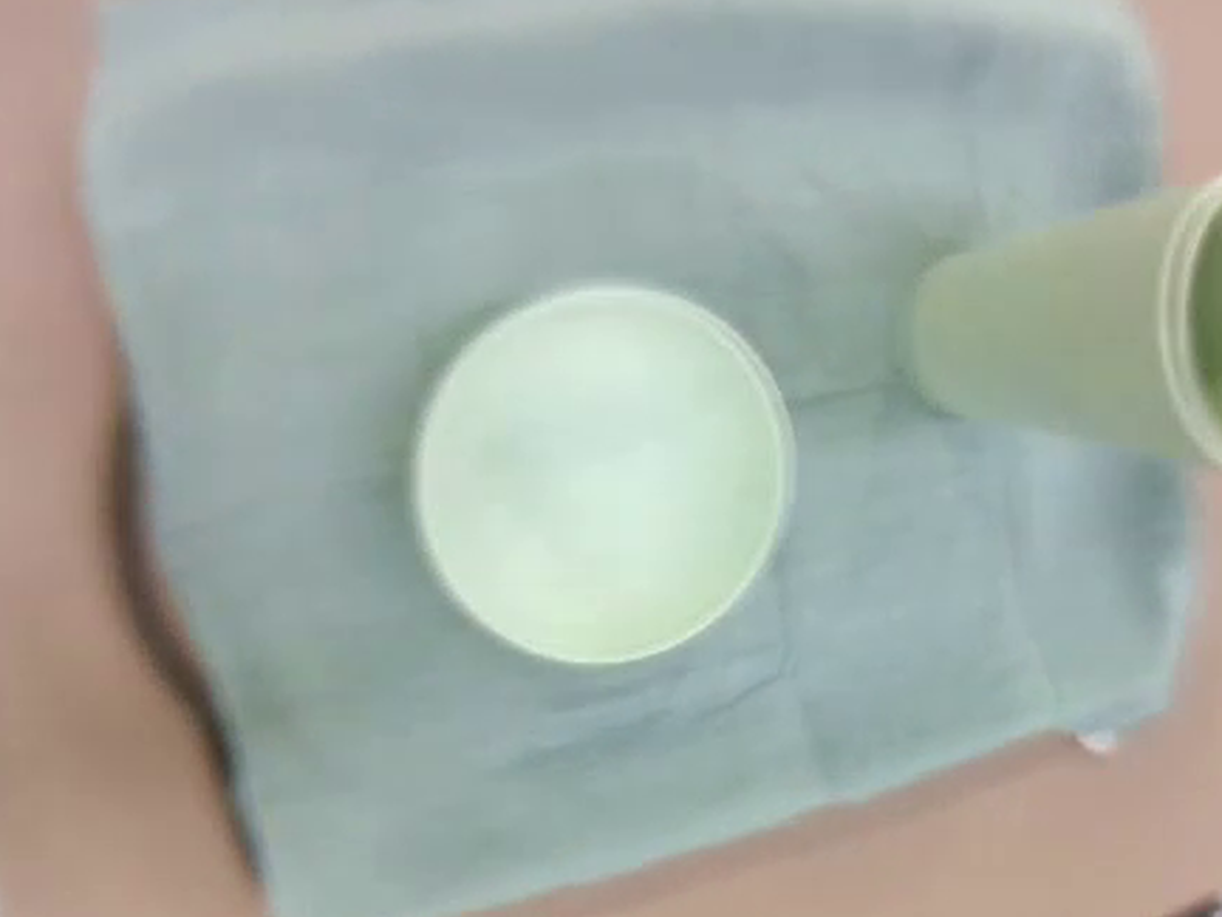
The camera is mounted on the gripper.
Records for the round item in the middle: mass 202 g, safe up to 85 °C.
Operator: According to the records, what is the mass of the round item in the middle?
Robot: The round item in the middle has a mass of 202 g.
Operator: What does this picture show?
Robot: A round pale green bowl sits on a blue-grey cloth, with a pale green cup to its right, on a pinkish surface.
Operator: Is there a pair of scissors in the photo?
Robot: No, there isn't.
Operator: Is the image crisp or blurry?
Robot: The image is soft and blurry, with little fine detail.
Operator: How wide is the mint bowl at (603, 474) from the gripper's point of view (cm)?
Robot: 12.8 centimeters
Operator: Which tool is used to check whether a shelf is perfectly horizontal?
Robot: A spirit level
